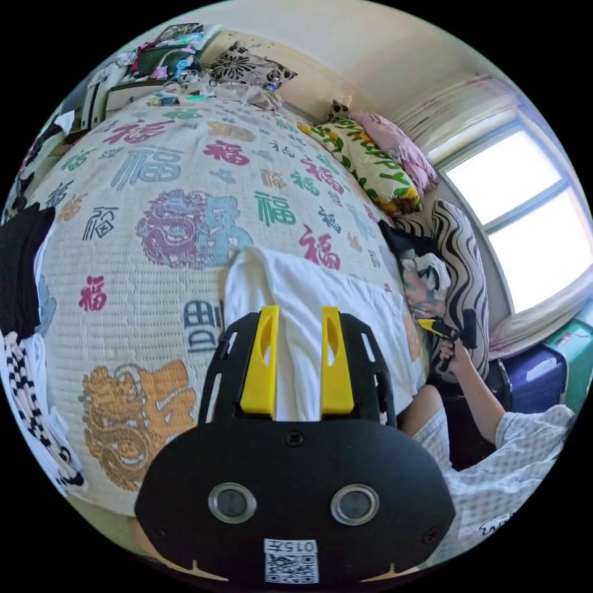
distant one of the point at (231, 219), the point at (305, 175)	The point at (305, 175)
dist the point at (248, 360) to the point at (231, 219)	28.3 cm
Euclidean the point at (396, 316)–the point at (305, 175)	55.1 cm
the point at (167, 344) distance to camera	17.0 cm
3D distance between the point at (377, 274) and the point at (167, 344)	55.4 cm
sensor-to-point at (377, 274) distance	52.0 cm
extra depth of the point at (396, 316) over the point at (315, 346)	23.7 cm
